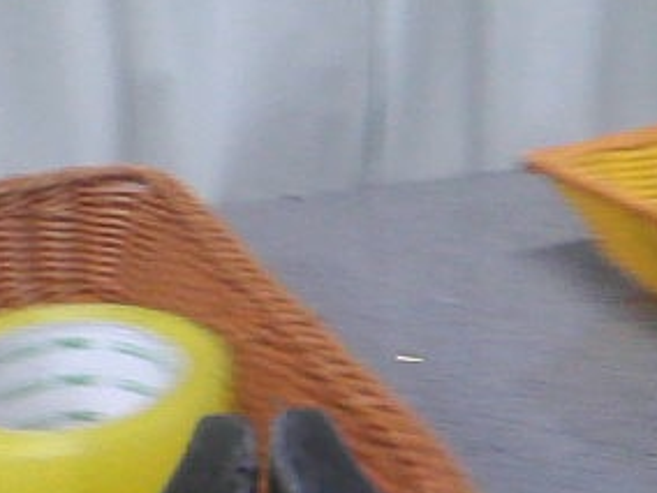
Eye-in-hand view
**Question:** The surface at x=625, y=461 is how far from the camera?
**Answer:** 17.8 inches

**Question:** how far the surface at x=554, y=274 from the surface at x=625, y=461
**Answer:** 7.6 inches

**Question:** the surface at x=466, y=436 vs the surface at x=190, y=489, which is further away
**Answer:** The surface at x=466, y=436

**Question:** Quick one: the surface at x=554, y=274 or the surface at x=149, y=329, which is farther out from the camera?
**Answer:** The surface at x=554, y=274

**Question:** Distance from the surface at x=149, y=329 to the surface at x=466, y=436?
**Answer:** 5.6 inches

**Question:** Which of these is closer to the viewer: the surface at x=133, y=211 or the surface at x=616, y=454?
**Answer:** The surface at x=616, y=454

